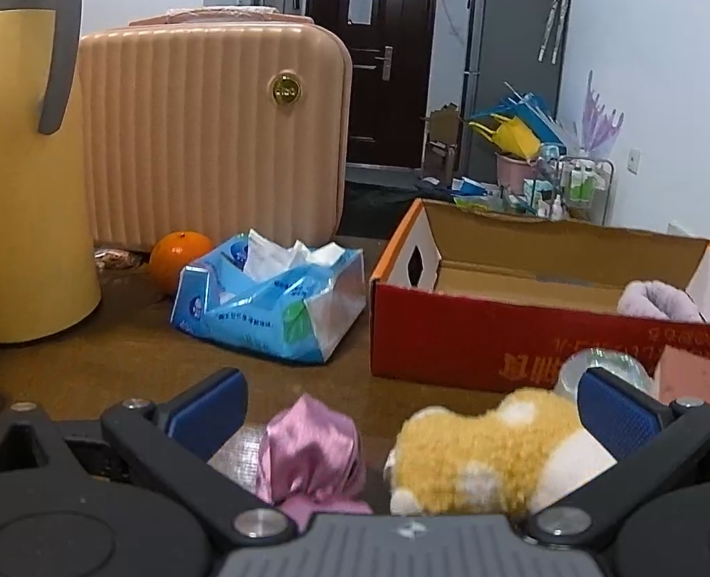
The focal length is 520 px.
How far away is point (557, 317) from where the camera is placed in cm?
30.2

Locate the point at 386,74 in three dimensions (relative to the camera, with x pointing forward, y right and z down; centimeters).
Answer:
(434.8, 25.4, -189.8)

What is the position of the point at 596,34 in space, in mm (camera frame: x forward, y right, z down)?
(2057, 1130, -1202)

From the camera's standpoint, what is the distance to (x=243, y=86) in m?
0.43

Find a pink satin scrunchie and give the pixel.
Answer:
(308, 447)

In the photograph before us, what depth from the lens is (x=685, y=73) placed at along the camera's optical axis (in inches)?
49.78

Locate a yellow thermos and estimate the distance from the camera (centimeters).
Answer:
[15,143], 29.6 centimeters

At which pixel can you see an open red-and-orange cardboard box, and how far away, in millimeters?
(486,335), 319 millimeters

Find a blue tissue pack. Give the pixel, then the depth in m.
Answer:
(271, 295), 0.365 m

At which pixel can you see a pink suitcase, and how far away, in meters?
[209,128], 0.448 meters

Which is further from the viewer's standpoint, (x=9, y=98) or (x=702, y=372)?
(x=9, y=98)

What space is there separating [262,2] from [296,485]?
4.04 meters

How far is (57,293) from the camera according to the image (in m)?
0.36

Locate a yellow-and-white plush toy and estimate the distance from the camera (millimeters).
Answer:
[486, 451], 213 millimeters

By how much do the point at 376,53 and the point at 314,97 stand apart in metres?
4.30

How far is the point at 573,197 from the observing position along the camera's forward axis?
1.83m

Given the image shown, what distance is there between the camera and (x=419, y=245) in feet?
1.53

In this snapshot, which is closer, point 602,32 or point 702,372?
point 702,372

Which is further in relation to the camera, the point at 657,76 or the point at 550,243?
the point at 657,76

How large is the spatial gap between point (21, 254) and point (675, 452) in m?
0.40

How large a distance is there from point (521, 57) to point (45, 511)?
3.09 metres

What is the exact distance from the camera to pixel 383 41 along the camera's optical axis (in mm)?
4230

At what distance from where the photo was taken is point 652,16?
4.782 feet
